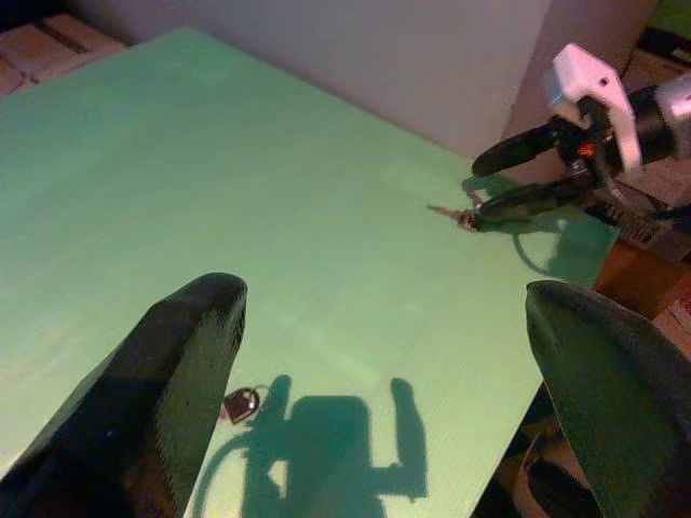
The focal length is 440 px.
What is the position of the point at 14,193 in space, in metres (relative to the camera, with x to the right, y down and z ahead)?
(-0.289, -0.059, 0.374)

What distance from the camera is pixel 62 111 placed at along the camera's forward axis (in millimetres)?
448

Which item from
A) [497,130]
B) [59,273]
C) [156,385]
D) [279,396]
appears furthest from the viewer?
[497,130]

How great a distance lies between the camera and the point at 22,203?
14.46 inches

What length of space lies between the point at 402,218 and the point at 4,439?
31.5cm

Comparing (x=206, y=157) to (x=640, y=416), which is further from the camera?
(x=206, y=157)

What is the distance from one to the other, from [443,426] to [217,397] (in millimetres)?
225

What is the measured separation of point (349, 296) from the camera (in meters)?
0.333

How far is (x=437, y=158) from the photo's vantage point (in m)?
0.440

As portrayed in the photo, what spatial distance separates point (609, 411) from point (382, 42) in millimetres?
413

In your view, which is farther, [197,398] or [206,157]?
[206,157]

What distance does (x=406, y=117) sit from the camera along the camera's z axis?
453mm

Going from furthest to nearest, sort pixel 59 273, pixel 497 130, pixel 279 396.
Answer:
pixel 497 130, pixel 59 273, pixel 279 396

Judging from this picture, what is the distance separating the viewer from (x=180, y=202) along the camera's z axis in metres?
0.380

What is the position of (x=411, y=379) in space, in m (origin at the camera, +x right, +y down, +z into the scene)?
(0.042, 0.080, 0.297)

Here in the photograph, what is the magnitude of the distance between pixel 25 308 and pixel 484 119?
1.301ft

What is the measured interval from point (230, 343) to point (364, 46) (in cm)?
40.9

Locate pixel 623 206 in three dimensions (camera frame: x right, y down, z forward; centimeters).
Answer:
(16.5, -3.3, 26.2)

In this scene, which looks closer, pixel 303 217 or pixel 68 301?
pixel 68 301

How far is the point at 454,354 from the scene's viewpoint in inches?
12.25

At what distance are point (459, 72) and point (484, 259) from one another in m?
0.166

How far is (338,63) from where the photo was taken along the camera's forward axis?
46.5 cm

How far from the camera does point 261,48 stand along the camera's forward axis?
0.525m
